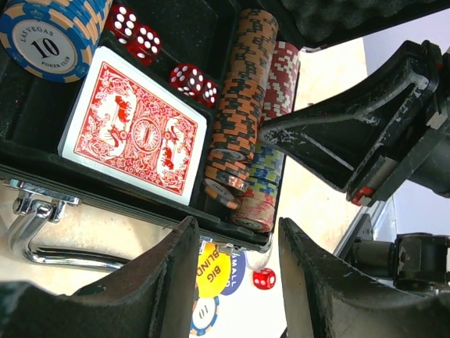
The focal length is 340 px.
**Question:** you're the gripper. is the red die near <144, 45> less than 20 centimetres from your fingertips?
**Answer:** Yes.

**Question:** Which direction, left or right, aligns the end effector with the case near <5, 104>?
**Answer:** Left, I think.

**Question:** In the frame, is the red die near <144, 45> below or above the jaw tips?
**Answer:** In the frame, the red die near <144, 45> is above the jaw tips.

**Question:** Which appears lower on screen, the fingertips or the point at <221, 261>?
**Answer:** In the photo, the point at <221, 261> appears lower than the fingertips.

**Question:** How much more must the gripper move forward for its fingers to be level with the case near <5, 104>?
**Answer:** 51 millimetres or so.

